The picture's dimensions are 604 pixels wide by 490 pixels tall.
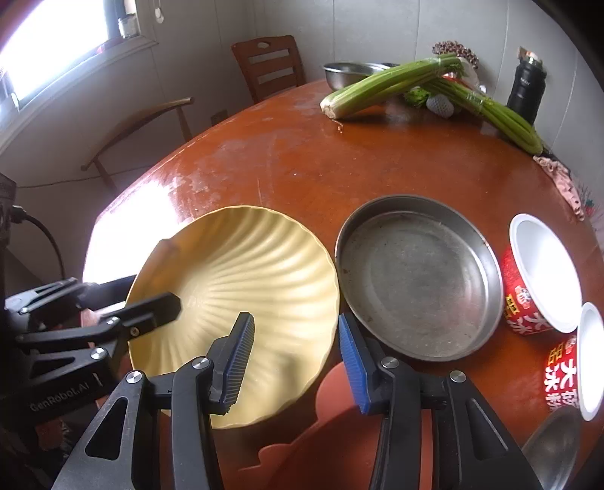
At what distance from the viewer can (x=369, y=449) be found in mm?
96

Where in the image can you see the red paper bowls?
[540,271]

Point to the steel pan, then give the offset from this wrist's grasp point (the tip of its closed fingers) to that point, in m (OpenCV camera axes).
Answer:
[419, 279], offset (0.091, -0.020, 0.031)

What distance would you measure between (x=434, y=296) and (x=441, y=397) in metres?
0.105

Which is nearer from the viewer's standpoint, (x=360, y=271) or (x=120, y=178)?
(x=360, y=271)

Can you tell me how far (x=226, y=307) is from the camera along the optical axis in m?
0.155

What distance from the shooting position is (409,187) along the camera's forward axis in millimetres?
222

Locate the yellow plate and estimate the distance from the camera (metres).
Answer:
[242,264], 0.169 metres

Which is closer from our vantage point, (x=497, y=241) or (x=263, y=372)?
(x=263, y=372)

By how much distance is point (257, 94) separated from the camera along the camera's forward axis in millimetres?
830

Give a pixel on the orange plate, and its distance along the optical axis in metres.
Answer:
(340,426), 0.094 metres

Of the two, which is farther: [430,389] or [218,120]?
[218,120]

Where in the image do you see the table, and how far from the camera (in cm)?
[302, 162], 25.2 cm

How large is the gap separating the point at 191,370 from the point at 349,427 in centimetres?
8.5

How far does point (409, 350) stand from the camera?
0.430 feet

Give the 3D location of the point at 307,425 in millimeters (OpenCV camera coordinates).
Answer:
(5, 99, 112)

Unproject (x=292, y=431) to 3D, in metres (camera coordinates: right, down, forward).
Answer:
(-0.003, 0.102, 0.110)

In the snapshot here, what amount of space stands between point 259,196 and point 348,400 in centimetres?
19.1

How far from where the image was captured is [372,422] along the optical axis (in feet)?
0.329

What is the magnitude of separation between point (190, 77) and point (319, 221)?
3.565 feet

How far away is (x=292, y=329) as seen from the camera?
0.135 metres

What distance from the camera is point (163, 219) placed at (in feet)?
0.706
